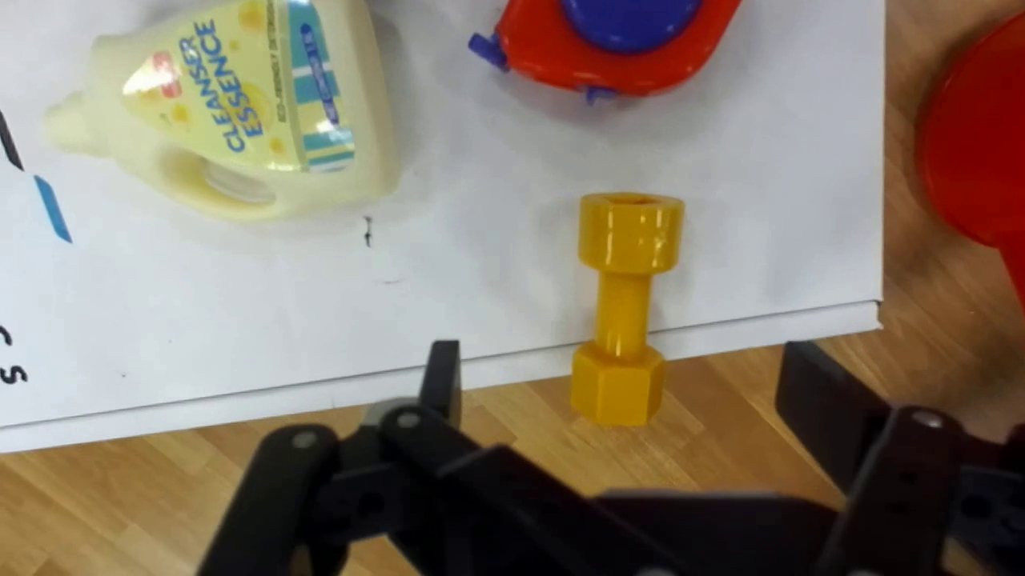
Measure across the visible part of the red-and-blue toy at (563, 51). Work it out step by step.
Actual span ≈ 6.1 cm
Edges: (472, 51), (713, 51)
Span in pixels = 713 − 472 = 241 px
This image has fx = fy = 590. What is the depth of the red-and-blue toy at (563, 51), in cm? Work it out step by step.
Depth = focal length × actual span / span in pixels = 590 × 6.1 / 241 = 14.9 cm
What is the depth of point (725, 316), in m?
0.195
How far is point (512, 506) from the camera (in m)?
0.084
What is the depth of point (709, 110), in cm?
17.5
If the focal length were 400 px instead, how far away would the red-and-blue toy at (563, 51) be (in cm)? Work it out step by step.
Depth = focal length × actual span / span in pixels = 400 × 6.1 / 241 = 10.1 cm
